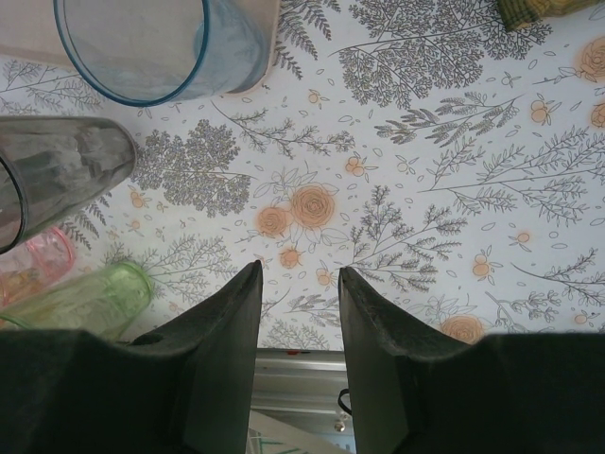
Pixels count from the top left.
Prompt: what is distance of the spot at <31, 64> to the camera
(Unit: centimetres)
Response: 35.5 cm.

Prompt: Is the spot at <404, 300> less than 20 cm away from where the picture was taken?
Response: No.

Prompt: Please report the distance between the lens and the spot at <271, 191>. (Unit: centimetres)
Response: 34.1 cm.

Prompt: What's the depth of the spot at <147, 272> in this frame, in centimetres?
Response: 39.5 cm.

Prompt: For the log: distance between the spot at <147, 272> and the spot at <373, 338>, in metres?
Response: 0.366 m.

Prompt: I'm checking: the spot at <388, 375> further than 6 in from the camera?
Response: No.

